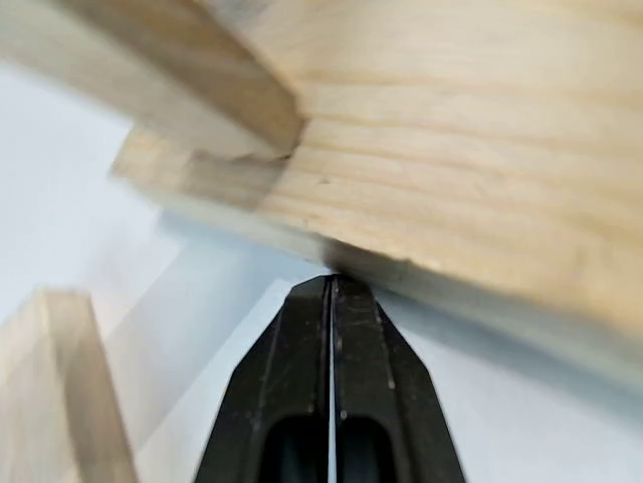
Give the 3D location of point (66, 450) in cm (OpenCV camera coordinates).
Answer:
(-9.3, 6.7, 10.7)

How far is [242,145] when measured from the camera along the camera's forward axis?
0.273 ft

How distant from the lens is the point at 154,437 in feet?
0.401

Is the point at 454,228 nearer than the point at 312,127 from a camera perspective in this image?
Yes

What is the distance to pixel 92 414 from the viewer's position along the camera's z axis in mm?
120

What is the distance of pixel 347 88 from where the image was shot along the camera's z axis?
8.5cm

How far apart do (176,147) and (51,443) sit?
0.121m

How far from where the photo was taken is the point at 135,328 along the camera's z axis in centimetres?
14.6

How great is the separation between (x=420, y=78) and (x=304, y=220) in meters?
0.047

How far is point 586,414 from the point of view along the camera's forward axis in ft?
0.233

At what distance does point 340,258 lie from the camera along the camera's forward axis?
8.2cm

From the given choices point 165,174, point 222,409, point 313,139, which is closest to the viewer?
point 222,409

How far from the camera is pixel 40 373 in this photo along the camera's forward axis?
0.122m

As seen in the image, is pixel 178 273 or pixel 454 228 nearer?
pixel 454 228

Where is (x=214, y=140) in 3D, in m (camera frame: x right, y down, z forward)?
(-0.031, -0.034, 0.084)

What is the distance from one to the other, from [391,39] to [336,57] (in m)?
0.016

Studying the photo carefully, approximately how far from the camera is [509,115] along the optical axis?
6.7 centimetres

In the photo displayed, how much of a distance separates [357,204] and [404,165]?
1.4cm

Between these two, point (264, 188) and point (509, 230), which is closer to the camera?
point (509, 230)

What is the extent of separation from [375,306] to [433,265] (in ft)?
0.051

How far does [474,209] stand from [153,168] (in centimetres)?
12.6

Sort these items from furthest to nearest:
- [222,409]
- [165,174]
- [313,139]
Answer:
[165,174]
[313,139]
[222,409]

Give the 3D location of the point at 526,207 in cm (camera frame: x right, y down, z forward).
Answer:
(3.9, -1.1, 6.0)
